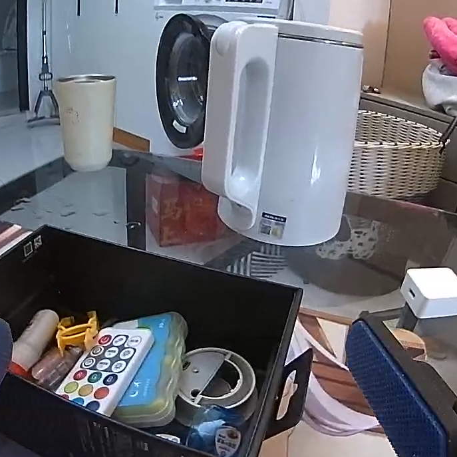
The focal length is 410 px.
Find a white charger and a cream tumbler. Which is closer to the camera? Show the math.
White charger: at (435, 292), depth ≈ 29.8 cm
Cream tumbler: at (84, 97), depth ≈ 51.5 cm
Compare the depths: 29.8 < 51.5
Closer to the camera: white charger
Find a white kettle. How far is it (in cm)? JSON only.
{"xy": [284, 82], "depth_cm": 35.1}
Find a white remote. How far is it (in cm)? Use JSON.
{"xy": [99, 379], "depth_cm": 20.4}
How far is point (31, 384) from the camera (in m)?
0.148
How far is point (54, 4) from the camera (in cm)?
224.0
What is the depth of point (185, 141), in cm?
139.4
